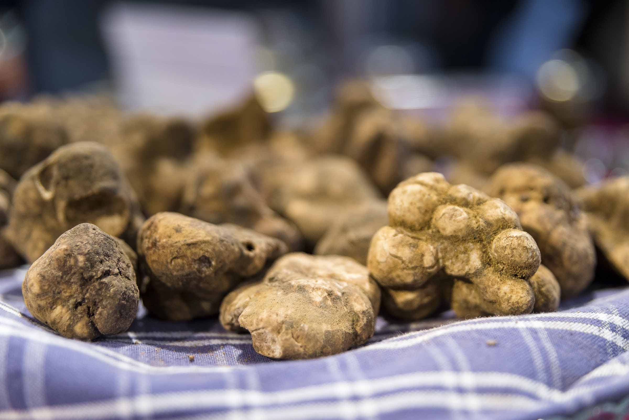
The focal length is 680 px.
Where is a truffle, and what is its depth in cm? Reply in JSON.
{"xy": [305, 307], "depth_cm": 24.4}
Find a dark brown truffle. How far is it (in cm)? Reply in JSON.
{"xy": [71, 199], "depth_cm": 27.3}
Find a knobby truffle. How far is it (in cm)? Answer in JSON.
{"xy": [453, 249], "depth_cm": 25.9}
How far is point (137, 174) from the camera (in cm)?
35.4
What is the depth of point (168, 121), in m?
0.372
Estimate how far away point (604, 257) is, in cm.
30.7
